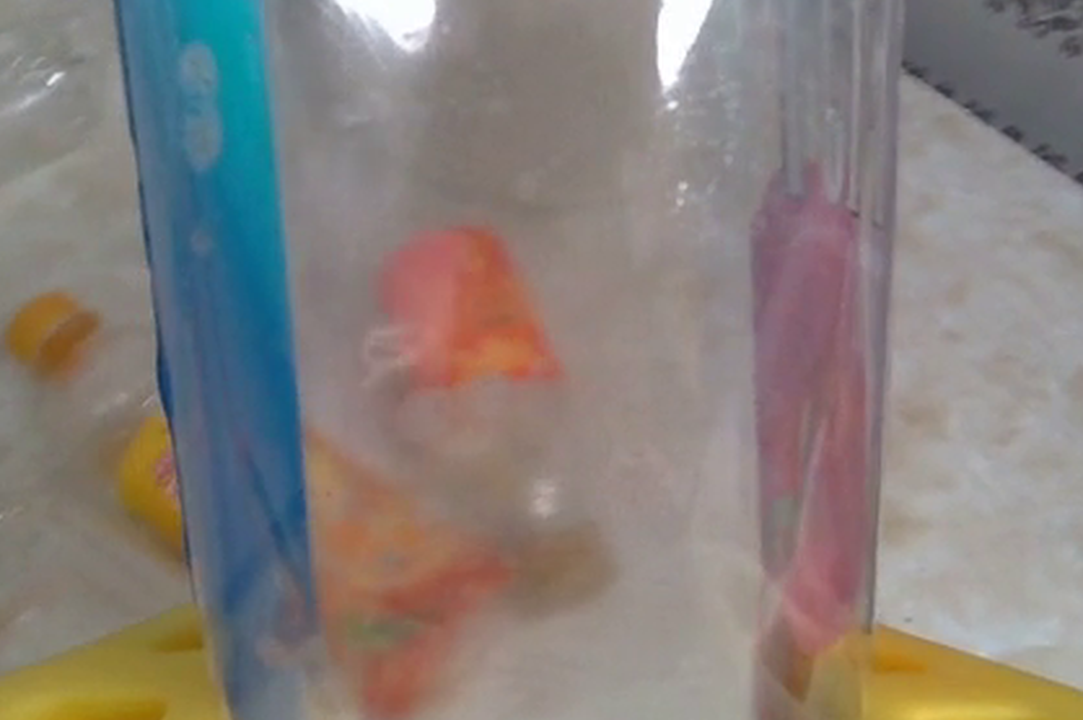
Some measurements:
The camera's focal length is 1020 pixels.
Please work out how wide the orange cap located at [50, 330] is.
2.8 cm
